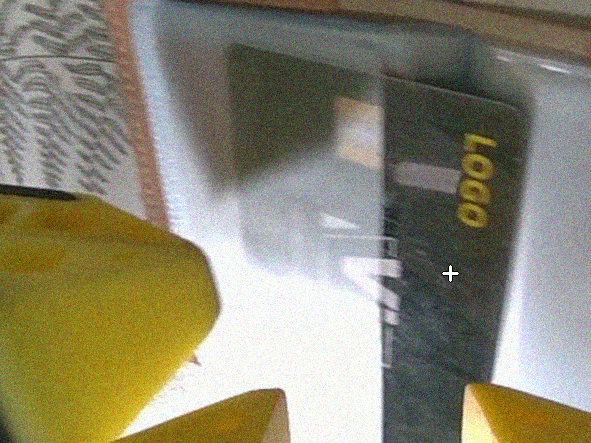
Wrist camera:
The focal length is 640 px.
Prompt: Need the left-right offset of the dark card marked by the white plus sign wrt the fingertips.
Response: 0.012 meters to the right.

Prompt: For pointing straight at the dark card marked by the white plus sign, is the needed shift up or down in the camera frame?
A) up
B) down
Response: A)

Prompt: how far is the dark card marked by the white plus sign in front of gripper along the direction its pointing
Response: 0.020 meters.

